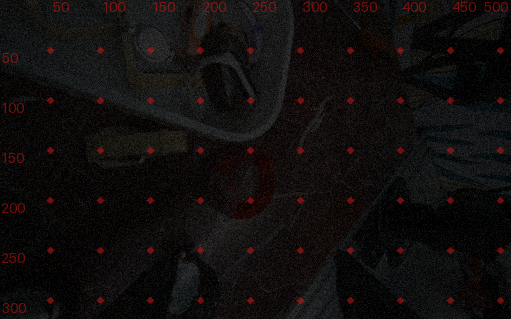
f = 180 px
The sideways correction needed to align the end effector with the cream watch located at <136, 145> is 8.3 centimetres left.
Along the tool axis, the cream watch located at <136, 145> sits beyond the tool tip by 5.3 centimetres.
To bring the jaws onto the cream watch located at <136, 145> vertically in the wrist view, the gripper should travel 3.9 centimetres up.
